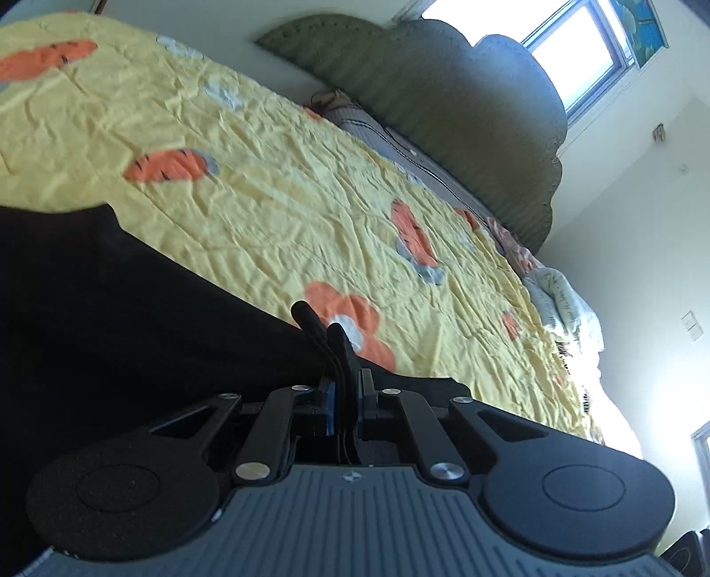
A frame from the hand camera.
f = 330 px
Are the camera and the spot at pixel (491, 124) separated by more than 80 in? No.
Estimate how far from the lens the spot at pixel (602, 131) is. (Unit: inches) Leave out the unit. 56.2
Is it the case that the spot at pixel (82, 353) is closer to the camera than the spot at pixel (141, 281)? Yes.
